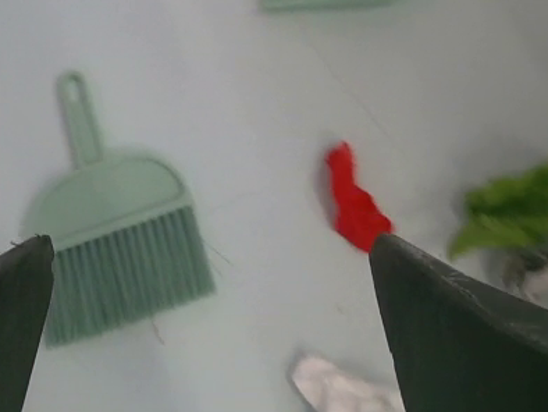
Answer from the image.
[request] Estimate depth: pixel (106, 220).
A) 197 mm B) 375 mm
[reply] B)
[request] So how far away from us is pixel (217, 370) in this picture?
A) 1254 mm B) 353 mm C) 187 mm D) 665 mm
[reply] B)
[request] Say the depth of pixel (178, 109).
A) 218 mm B) 1303 mm C) 395 mm D) 717 mm
[reply] C)
[request] What's the range from the camera to pixel (323, 106)?
A) 394 mm B) 847 mm
[reply] A)
[request] Pixel (426, 393) — depth?
A) 243 mm B) 118 mm
[reply] B)
[request] Quick one: depth of pixel (461, 352)?
A) 102 mm B) 183 mm C) 327 mm
[reply] A)
[request] How far is pixel (461, 355) from me, looking through this camera?
A) 72 mm B) 102 mm C) 50 mm
[reply] B)
